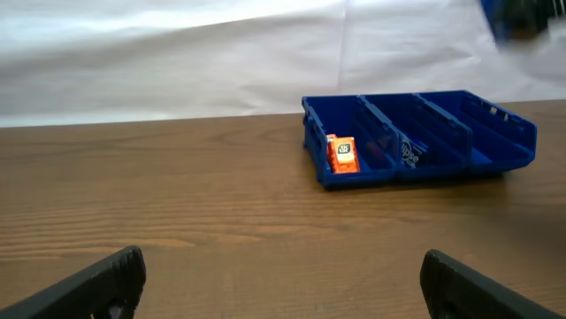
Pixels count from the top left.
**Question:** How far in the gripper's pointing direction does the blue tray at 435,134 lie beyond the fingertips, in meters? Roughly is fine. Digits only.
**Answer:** 0.35

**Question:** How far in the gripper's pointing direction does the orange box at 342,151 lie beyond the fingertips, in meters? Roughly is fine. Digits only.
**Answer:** 0.30

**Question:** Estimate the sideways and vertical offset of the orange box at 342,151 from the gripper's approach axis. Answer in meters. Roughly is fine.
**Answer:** 0.07 to the right, 0.09 down

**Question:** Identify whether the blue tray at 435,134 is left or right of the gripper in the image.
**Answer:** right

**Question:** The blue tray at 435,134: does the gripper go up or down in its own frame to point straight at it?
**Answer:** down

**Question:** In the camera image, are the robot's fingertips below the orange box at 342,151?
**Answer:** yes

